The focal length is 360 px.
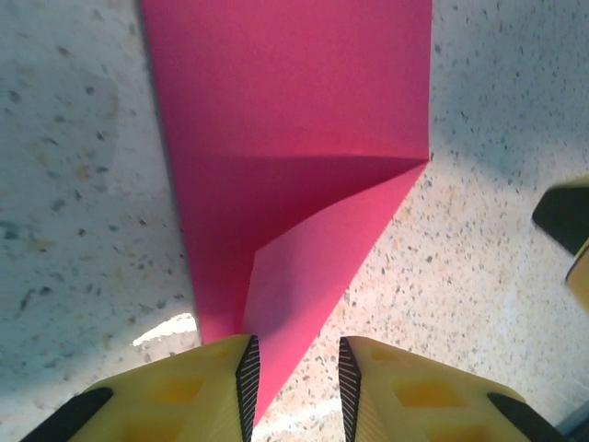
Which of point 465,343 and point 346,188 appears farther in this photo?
point 465,343

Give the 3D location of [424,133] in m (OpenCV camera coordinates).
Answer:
(0.053, -0.036, 0.147)

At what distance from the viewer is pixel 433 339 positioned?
0.612 feet

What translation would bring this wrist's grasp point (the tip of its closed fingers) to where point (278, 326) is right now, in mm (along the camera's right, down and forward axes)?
(-7, 2, 29)

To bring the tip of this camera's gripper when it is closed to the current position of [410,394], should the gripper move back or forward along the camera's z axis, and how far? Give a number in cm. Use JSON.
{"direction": "back", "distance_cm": 2.5}

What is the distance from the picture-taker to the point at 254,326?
0.383 feet

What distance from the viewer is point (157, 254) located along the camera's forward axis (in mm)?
98

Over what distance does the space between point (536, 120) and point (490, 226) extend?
6.4 cm

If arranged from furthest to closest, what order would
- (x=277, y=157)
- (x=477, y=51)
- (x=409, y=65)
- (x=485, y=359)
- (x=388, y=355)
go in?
1. (x=485, y=359)
2. (x=477, y=51)
3. (x=409, y=65)
4. (x=277, y=157)
5. (x=388, y=355)

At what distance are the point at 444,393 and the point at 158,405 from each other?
4.9 centimetres

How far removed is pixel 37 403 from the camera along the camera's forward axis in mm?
90

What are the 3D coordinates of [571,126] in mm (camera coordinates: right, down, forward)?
(171, -58, 219)

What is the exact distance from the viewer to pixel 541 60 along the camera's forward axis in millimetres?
184

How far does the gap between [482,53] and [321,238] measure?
0.369 ft

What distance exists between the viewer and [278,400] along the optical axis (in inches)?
5.31

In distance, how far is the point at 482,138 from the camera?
17.0 centimetres

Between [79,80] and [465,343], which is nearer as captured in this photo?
[79,80]

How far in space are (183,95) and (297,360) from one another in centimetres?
9.9

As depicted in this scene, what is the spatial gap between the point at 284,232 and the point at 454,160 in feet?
0.304

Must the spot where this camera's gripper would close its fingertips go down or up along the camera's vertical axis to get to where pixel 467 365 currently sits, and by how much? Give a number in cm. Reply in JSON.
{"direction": "down", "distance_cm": 5.3}

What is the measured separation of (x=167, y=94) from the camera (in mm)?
90

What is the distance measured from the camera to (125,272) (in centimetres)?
9.4

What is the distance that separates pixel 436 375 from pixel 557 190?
0.317ft

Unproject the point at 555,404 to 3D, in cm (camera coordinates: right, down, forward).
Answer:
(24.2, 17.1, 32.9)

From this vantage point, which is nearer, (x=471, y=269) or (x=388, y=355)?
(x=388, y=355)

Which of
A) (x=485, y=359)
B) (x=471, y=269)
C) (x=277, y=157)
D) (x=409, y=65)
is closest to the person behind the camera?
(x=277, y=157)

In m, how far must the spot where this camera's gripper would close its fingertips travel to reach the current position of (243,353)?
0.021
